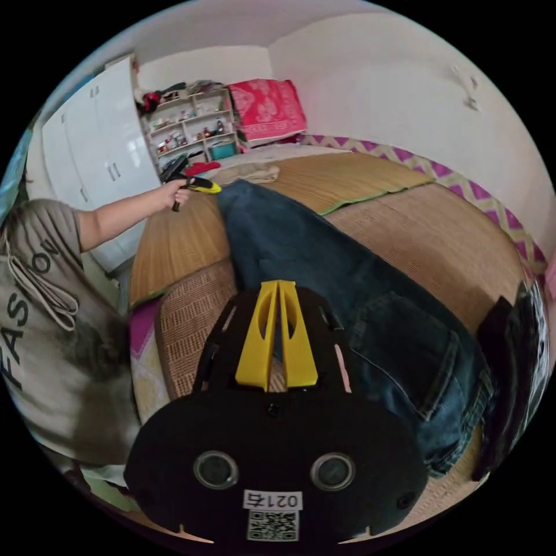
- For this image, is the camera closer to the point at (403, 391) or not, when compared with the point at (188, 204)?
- Yes
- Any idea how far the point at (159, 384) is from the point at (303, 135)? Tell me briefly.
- I'd say 326.5 cm.
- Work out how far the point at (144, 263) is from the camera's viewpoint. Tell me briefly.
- It's roughly 48.2 cm from the lens.
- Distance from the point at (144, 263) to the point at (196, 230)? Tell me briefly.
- Close to 23.6 cm.
